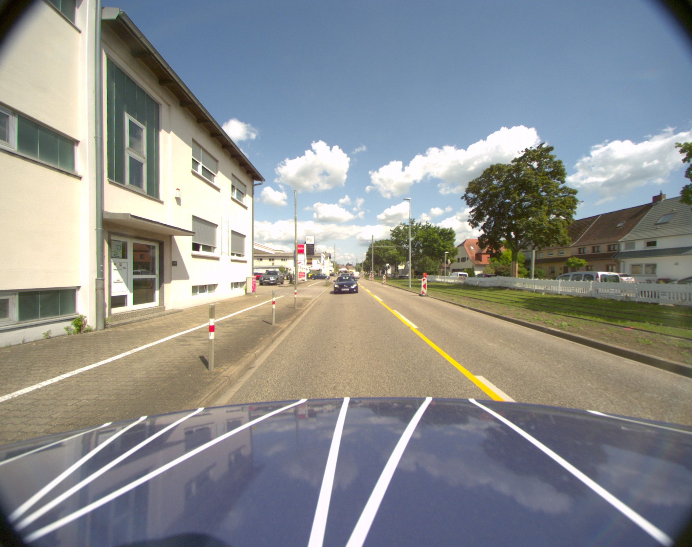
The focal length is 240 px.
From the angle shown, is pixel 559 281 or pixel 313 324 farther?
pixel 559 281

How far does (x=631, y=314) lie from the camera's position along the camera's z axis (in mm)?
9810

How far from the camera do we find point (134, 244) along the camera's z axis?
698 centimetres

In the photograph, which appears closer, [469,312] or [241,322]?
[241,322]

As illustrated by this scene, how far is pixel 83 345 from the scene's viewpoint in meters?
4.96

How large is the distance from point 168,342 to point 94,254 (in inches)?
103

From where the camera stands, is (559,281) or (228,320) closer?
(228,320)

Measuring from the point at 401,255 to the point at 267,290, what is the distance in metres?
55.1

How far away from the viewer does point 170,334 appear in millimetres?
5989

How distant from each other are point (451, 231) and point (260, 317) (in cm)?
3721

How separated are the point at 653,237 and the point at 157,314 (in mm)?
43261

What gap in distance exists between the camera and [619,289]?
13196 mm

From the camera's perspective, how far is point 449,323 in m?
7.94

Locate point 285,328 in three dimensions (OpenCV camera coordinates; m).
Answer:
(-1.78, 1.50, 6.96)

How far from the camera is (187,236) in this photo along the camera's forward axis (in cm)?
785

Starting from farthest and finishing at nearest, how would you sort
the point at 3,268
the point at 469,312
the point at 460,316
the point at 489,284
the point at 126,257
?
the point at 489,284 → the point at 469,312 → the point at 460,316 → the point at 126,257 → the point at 3,268

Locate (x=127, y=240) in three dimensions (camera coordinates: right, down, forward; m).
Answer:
(-6.01, -0.98, 6.65)

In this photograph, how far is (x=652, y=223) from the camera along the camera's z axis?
2793cm

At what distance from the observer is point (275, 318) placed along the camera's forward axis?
330 inches

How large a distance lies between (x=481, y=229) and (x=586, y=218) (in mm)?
25464

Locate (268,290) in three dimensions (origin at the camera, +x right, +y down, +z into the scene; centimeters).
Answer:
(-691, 123, 2145)

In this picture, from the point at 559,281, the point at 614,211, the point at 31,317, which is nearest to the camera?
the point at 31,317

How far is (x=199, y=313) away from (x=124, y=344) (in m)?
3.90
